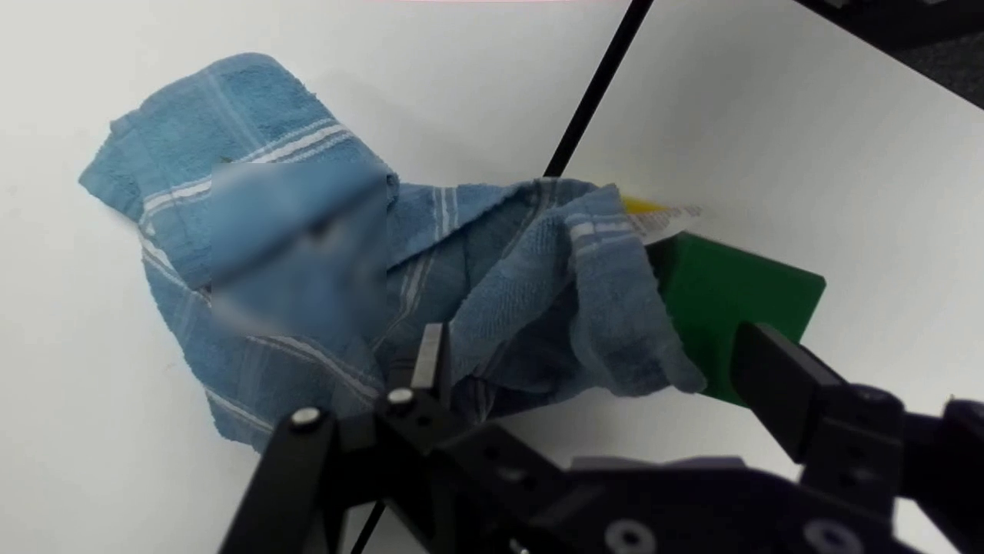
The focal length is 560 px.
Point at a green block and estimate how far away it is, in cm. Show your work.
Position in the image: (726, 287)
Endpoints: (702, 371), (741, 251)
Apparent size = √((741 − 702)² + (371 − 251)²) = 126 px
Actual size ≈ 4.2 cm
Depth = focal length × actual size / apparent size = 560 × 4.2 / 126 = 18.7 cm
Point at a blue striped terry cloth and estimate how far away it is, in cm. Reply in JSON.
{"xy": [343, 255], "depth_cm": 29.3}
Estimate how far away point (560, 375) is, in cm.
31.2
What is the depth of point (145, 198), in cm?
26.9
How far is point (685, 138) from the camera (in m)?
0.318
